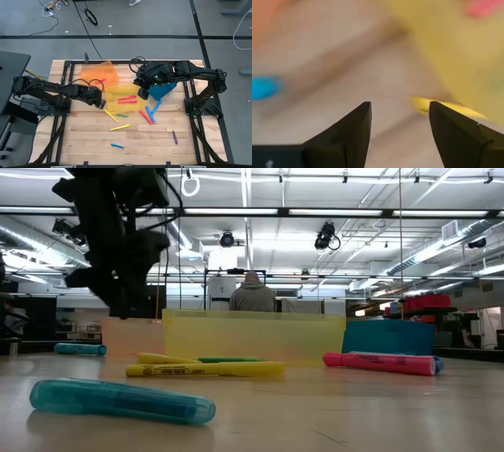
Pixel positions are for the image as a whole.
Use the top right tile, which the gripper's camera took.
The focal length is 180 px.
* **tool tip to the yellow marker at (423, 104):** 8.2 centimeters
